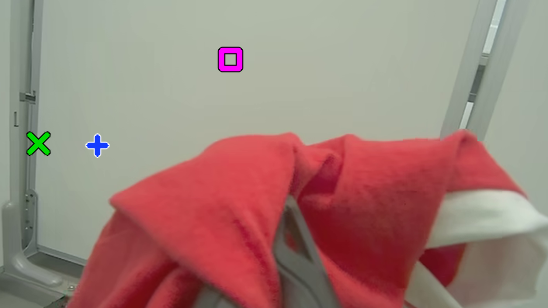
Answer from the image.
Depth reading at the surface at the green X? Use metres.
0.971
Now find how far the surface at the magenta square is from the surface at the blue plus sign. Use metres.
0.410
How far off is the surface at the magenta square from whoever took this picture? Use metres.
0.844
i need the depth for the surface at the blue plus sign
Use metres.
0.940
